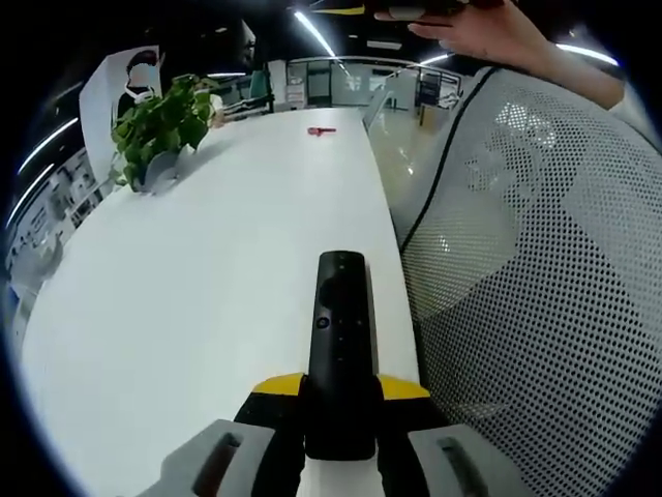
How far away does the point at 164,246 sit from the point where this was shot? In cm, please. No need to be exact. The range from the camera to the point at 164,246 is 21 cm.
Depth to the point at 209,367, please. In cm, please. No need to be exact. The point at 209,367 lies at roughly 12 cm from the camera.
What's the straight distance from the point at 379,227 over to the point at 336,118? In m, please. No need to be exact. A string stretched from the point at 379,227 to the point at 336,118 would measure 0.82 m.
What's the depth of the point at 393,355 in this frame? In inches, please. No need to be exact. The point at 393,355 lies at roughly 5 in from the camera.
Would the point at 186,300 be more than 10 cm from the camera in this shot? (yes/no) Yes.
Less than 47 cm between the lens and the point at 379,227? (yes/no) Yes.
